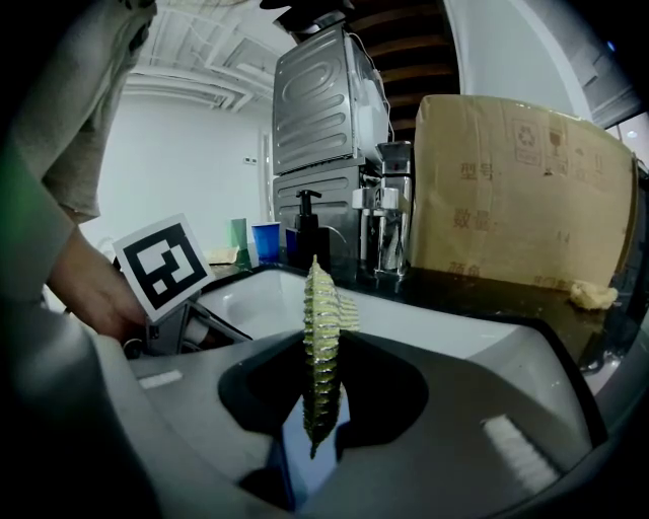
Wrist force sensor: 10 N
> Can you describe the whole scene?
A fisheye camera looks across a white sink set in a dark, glossy counter, with a green, ridged object in the middle of the view. Behind the sink are cups, a pump bottle, a metal tap, stacked silver metal panels and a big carton. A person in a grey top is at the left, near a square black-and-white marker, and the room has white walls and ceiling.
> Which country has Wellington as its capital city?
New Zealand
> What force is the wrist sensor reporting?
The wrist sensor is reporting a force of 10 N.
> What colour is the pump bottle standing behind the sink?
Black
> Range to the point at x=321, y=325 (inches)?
about 3.1 inches
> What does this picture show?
It is a wide-angle view over a white sink, with a person's hand holding a device that carries a square black-and-white marker, and various items on the dark counter behind.
